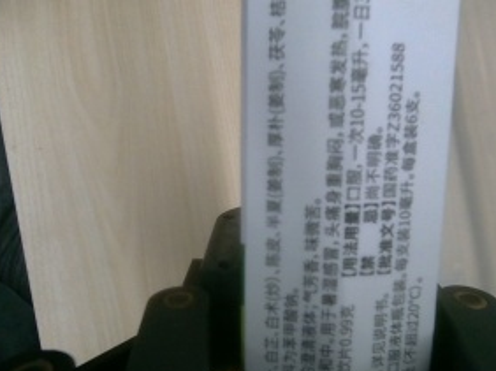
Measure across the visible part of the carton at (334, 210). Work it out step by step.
Real span ≈ 3.3 cm
Opposite edges: (241, 209), (443, 212)
Span in pixels = √((443 - 241)² + (212 - 209)²) = 202 px
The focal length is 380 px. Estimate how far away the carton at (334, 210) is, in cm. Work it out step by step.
Distance from the camera = focal length × real span / span in pixels = 380 × 3.3 / 202 = 6.2 cm
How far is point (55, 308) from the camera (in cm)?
25.2
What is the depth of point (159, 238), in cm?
25.8
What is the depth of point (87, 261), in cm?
25.4
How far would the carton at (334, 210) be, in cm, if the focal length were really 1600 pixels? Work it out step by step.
Distance from the camera = focal length × real span / span in pixels = 1600 × 3.3 / 202 = 26.1 cm
